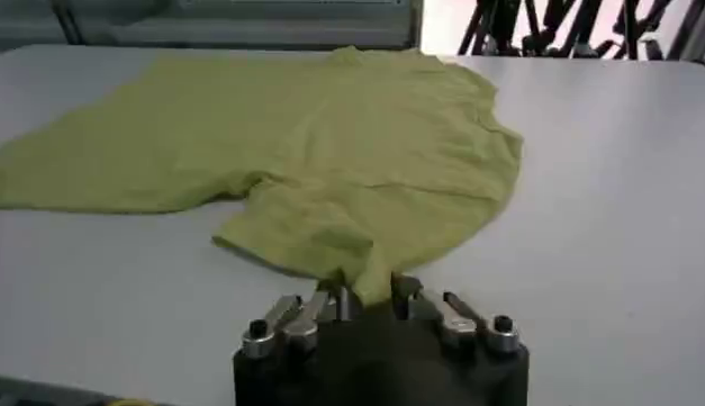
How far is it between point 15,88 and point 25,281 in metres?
0.437

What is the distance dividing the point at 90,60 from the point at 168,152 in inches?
16.40

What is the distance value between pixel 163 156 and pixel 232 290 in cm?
19.3

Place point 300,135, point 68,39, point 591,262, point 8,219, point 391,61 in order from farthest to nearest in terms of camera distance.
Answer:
point 68,39
point 391,61
point 300,135
point 8,219
point 591,262

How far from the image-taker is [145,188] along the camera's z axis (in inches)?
12.49

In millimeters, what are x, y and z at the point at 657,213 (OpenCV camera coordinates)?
(235, 8, 280)

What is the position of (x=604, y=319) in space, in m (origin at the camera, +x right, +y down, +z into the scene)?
(0.143, 0.066, 0.206)

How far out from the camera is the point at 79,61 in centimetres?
62.6

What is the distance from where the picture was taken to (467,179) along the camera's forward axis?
0.320m

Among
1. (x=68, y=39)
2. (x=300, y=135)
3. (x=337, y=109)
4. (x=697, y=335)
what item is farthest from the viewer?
(x=68, y=39)

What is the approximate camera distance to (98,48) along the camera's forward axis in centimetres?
68.4

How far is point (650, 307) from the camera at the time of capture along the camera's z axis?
0.212m

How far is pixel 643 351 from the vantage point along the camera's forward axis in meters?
0.190

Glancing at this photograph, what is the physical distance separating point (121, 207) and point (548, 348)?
1.029 ft

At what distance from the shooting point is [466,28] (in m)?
1.327

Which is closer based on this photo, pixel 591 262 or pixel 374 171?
pixel 591 262

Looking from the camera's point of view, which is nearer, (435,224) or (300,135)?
(435,224)

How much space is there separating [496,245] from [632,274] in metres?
0.084

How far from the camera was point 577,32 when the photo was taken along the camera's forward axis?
1045mm

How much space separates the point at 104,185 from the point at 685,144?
21.70 inches

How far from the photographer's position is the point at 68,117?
0.438 m

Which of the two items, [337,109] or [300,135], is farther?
[337,109]

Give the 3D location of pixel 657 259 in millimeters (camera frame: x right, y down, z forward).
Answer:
(204, 37, 242)
